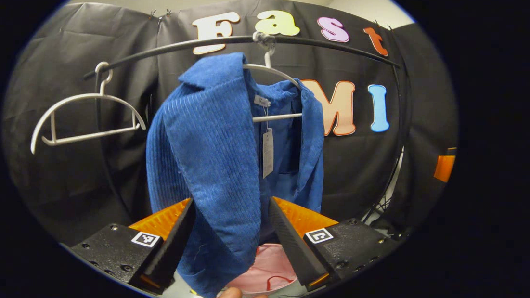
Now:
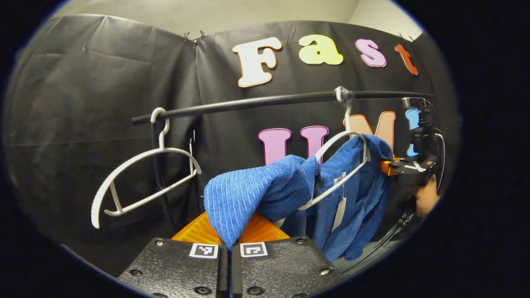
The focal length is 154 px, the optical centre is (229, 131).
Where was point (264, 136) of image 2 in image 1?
hidden
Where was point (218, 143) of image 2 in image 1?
hidden
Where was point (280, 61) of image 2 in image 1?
[235, 32]
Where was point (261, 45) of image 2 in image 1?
[219, 19]
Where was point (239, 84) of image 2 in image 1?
[194, 52]
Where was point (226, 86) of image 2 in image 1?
[182, 54]
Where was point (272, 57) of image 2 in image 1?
[228, 28]
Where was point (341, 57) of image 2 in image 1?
[297, 29]
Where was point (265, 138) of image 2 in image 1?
hidden
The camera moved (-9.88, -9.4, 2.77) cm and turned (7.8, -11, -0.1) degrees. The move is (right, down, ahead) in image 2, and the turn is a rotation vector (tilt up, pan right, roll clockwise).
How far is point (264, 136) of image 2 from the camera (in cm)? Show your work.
Same point in image 1: hidden, so can't triangulate
Depth by eye ≈ 69.0 cm
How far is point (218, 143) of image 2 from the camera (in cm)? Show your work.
Same point in image 1: hidden, so can't triangulate
Depth by eye ≈ 77.3 cm
